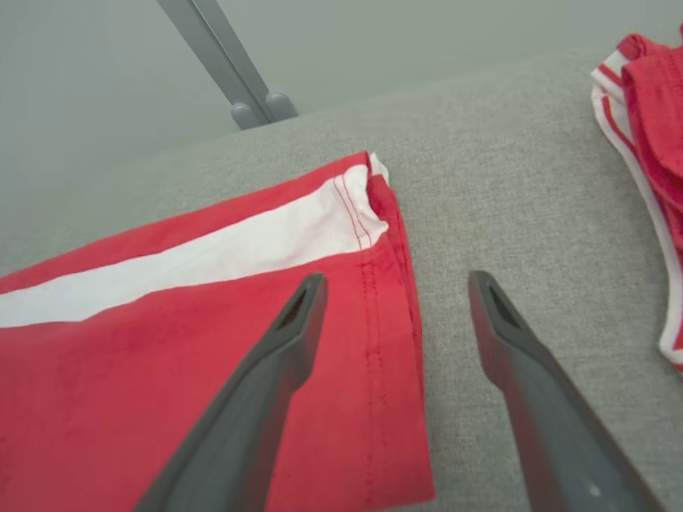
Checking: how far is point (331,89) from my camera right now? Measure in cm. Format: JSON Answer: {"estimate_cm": 58.4}
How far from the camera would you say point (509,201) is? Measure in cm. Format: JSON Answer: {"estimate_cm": 16.0}
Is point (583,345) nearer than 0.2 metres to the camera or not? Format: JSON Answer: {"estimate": true}
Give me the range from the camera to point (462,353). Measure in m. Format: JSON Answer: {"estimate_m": 0.130}
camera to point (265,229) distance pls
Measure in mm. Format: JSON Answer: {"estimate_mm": 189}
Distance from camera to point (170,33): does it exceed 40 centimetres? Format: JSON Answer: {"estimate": true}
